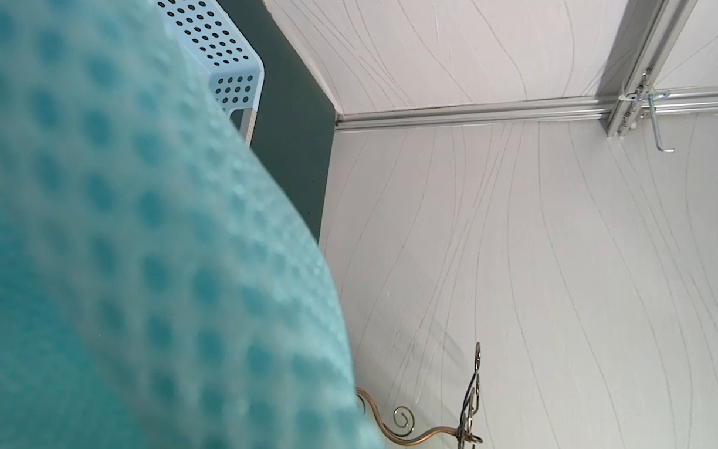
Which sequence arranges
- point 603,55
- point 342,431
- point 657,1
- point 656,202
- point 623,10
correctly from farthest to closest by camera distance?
point 656,202 → point 603,55 → point 623,10 → point 657,1 → point 342,431

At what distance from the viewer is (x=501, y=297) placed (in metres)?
0.81

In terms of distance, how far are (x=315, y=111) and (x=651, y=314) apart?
68.1 centimetres

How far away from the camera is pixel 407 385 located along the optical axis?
816 mm

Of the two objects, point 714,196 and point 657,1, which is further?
point 714,196

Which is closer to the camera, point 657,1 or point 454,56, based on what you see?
point 657,1

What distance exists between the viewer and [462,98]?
2.888 feet

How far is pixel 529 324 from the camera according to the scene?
2.567 feet

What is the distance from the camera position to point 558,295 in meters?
0.78

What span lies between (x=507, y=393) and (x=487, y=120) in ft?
1.67

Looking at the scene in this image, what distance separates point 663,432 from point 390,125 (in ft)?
2.29

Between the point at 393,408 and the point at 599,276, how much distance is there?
435 millimetres

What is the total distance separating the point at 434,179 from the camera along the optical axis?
35.77 inches

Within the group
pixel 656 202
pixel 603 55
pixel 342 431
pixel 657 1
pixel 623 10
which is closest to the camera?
pixel 342 431

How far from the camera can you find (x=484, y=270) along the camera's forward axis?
0.83 meters

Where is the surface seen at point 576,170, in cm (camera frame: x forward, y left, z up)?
(82.8, -41.1, 10.1)

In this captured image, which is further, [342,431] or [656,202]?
[656,202]

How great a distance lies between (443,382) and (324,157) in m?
0.49

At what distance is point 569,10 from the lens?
2.055 feet

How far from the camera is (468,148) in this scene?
90.4 cm

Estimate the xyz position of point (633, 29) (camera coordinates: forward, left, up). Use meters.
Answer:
(0.654, -0.414, 0.283)

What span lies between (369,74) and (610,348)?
63.2 cm

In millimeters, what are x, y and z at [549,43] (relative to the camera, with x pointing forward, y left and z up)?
(700, -315, 287)
